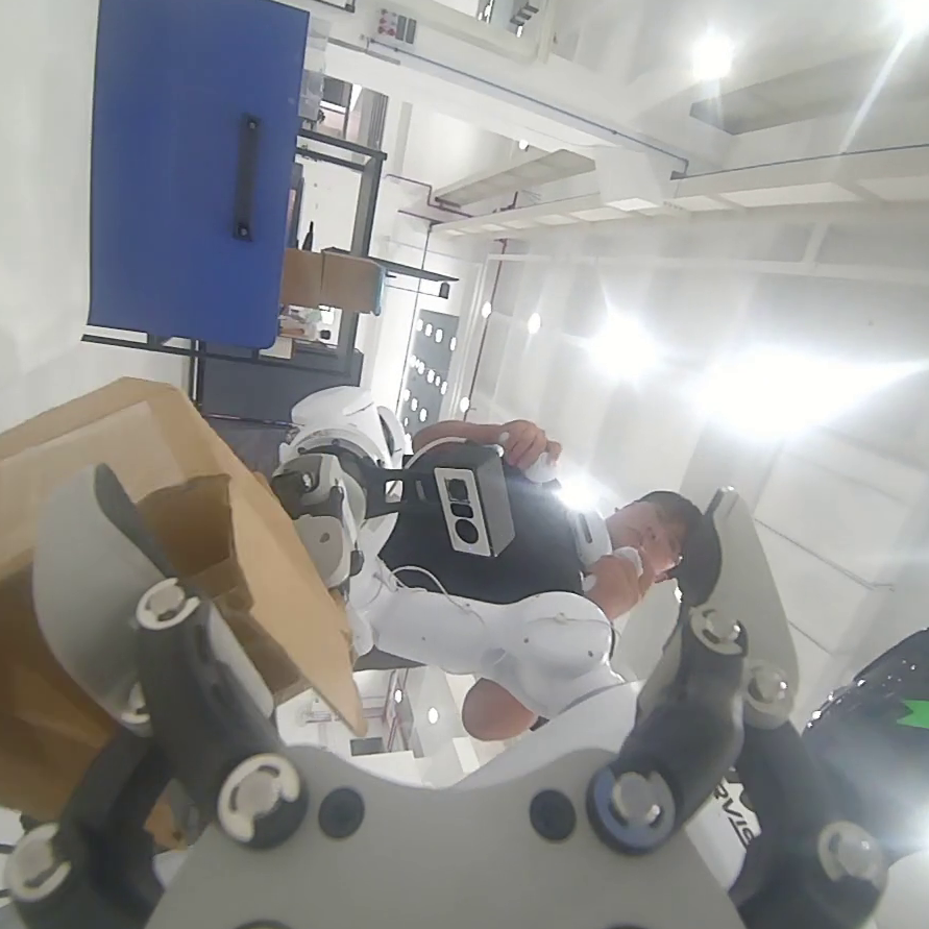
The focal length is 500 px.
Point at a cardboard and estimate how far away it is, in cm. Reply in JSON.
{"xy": [316, 279], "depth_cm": 77.8}
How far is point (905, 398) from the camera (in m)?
3.762
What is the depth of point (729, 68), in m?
4.213
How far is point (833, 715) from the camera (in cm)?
45.3
